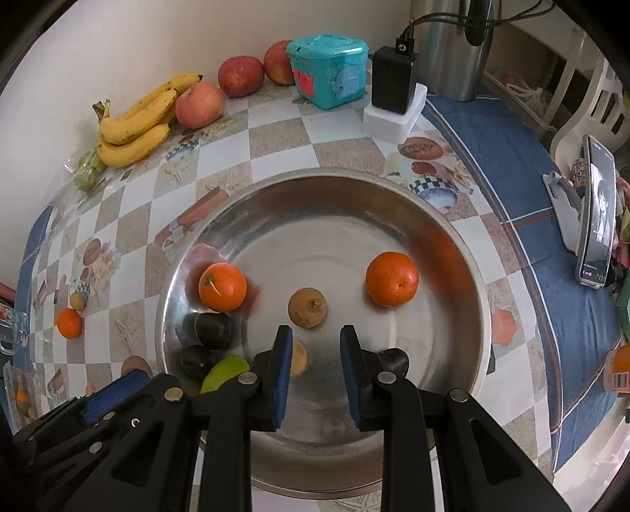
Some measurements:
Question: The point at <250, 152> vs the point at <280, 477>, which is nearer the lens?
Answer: The point at <280, 477>.

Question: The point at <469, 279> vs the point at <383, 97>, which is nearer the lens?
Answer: The point at <469, 279>.

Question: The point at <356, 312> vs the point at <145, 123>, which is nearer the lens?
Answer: The point at <356, 312>.

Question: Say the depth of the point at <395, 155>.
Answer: 8.4 in.

